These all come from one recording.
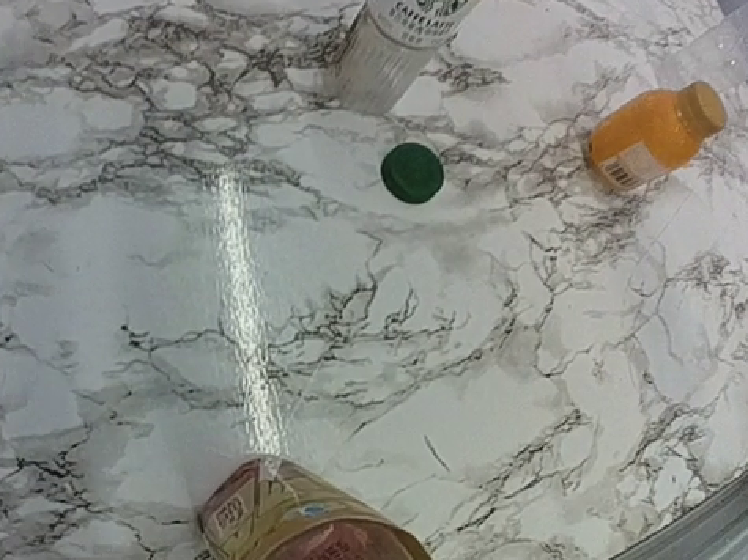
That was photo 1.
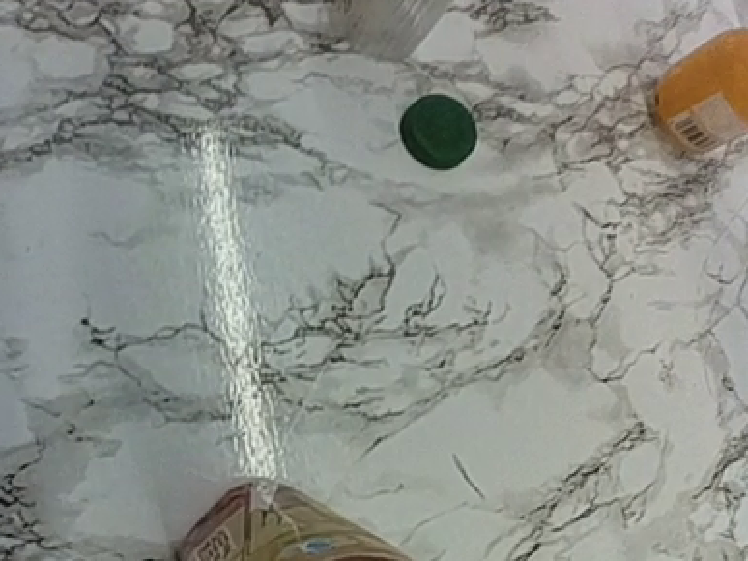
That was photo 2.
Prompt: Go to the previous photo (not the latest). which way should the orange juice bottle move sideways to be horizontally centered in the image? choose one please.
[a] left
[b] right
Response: a

